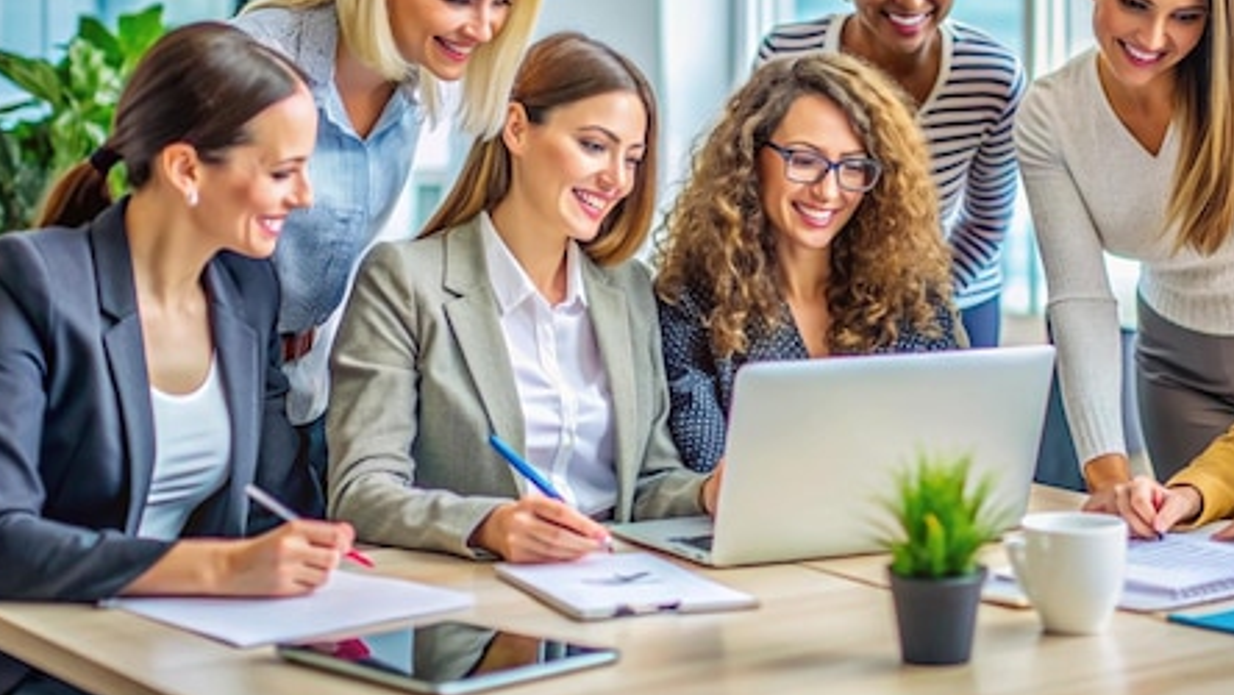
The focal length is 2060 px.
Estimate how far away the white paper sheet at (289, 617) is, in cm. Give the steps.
Edges: (105, 603), (473, 600)
Physical size ~ 32.5 cm
Size in the image = sqrt((473 - 105)**2 + (603 - 600)**2) = 368 px
Depth = focal length * physical size / size in the image = 2060 * 32.5 / 368 = 181.9 cm
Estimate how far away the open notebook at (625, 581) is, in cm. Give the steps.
Edges: (495, 568), (757, 604)
Physical size ~ 24.9 cm
Size in the image = sqrt((757 - 495)**2 + (604 - 568)**2) = 264 px
Depth = focal length * physical size / size in the image = 2060 * 24.9 / 264 = 194.3 cm
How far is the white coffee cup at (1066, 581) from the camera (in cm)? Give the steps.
Edges: (1066, 511), (1066, 635)
Physical size ~ 10.9 cm
Size in the image = 635 - 511 = 124 px
Depth = focal length * physical size / size in the image = 2060 * 10.9 / 124 = 181.1 cm
